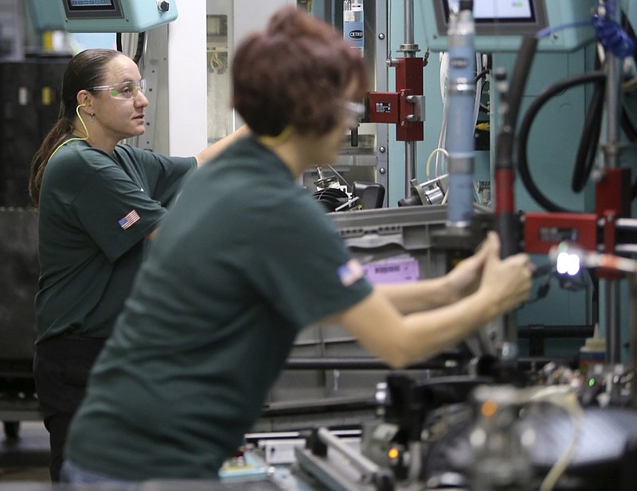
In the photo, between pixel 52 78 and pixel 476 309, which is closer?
pixel 476 309

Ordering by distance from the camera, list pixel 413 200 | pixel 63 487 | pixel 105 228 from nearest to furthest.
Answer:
pixel 63 487 → pixel 105 228 → pixel 413 200

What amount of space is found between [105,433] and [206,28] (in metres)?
5.25

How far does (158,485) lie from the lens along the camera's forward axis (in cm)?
272

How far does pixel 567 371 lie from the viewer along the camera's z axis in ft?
12.1

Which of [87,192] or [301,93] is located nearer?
[301,93]

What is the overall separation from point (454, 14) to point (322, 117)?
128 cm

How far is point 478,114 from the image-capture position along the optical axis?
24.9 ft

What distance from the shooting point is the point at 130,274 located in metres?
5.47

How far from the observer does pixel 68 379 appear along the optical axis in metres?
5.38

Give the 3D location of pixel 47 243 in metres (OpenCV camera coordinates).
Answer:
(-0.68, -0.01, 5.50)

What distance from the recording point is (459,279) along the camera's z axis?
3471 millimetres

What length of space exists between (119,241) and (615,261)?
7.43 ft

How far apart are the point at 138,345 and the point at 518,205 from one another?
2895 millimetres

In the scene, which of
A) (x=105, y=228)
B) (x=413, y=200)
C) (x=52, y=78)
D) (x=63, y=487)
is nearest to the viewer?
(x=63, y=487)

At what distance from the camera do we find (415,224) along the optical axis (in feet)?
15.3

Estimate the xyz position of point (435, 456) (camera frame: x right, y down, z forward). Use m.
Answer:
(0.16, 0.30, 3.06)

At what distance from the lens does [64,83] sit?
588cm

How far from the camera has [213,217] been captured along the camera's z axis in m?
2.98

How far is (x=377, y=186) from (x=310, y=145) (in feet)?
10.2

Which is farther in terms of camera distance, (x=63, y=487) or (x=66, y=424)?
(x=66, y=424)

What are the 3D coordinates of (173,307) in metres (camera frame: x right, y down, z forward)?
(-0.20, 0.09, 3.00)

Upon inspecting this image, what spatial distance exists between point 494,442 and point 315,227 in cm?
44
